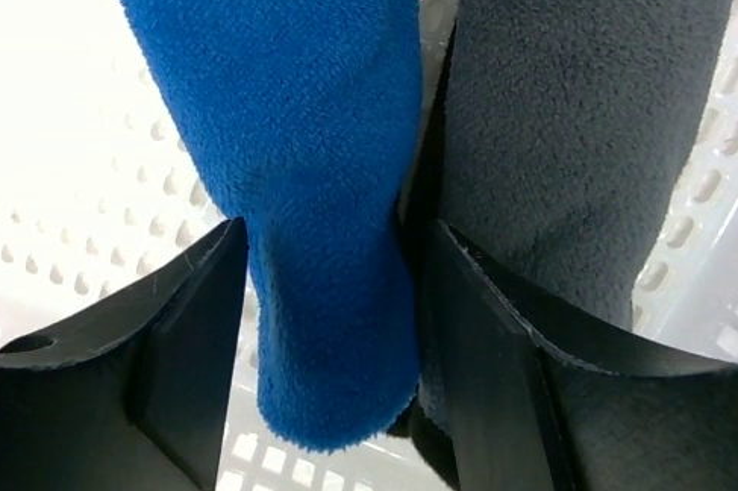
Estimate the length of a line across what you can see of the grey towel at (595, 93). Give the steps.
Real size: about 5.8 cm
Edge pixels: (451, 54), (697, 122)
Apparent size = sqrt((697 - 451)^2 + (122 - 54)^2) = 255 px
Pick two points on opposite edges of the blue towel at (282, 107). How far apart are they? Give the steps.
Real size: about 6.1 cm
Edge pixels: (186, 141), (421, 60)
Apparent size = sqrt((421 - 186)^2 + (141 - 60)^2) = 249 px
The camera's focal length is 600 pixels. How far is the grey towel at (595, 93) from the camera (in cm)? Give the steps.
Distance = focal length * real size / apparent size = 600 * 5.8 / 255 = 13.6 cm
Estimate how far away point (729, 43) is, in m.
0.168
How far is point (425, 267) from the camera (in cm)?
15.3
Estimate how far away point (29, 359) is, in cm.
6.3
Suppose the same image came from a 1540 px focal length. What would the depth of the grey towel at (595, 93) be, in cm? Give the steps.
Distance = focal length * real size / apparent size = 1540 * 5.8 / 255 = 35.0 cm
